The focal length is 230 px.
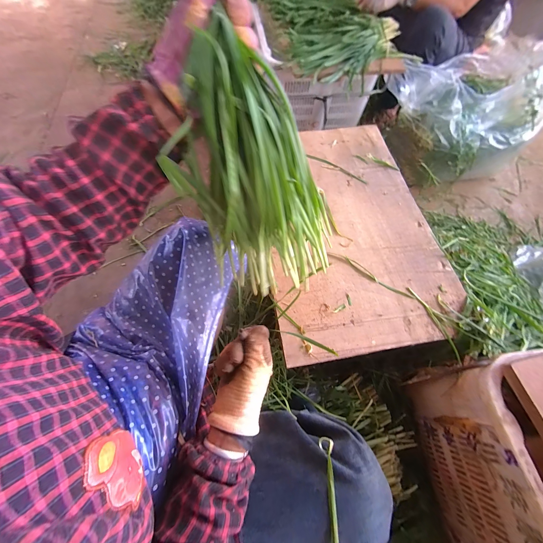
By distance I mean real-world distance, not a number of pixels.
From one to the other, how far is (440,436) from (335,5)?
1485mm

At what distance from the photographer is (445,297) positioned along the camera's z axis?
548 mm

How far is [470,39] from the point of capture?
1.025m

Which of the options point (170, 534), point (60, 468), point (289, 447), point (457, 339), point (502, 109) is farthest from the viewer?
point (502, 109)

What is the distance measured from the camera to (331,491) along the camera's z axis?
10.56 inches

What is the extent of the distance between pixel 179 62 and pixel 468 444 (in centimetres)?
73.7

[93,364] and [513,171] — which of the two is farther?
[513,171]

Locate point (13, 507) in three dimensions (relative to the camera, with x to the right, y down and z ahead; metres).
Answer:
(-0.157, 0.143, 0.140)

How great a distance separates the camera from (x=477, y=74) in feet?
3.307

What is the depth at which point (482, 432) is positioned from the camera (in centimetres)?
41.8

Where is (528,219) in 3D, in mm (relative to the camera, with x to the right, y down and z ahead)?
(1117, -225, 1003)

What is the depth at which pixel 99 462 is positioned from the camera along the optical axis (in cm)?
19.7

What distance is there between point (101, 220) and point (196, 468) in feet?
0.993

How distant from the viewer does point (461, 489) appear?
0.468 m

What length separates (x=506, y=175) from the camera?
1129 mm

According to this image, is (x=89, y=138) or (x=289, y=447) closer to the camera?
(x=89, y=138)

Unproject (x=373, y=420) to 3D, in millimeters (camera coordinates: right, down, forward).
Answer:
(241, 352, 544)

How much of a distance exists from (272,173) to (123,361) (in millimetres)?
333

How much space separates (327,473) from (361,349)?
10.12 inches

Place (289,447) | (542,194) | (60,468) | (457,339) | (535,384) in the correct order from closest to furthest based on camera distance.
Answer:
(60,468), (289,447), (535,384), (457,339), (542,194)

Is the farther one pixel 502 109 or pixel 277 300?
pixel 502 109

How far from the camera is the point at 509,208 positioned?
3.351ft

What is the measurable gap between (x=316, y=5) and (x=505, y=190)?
113.9 centimetres
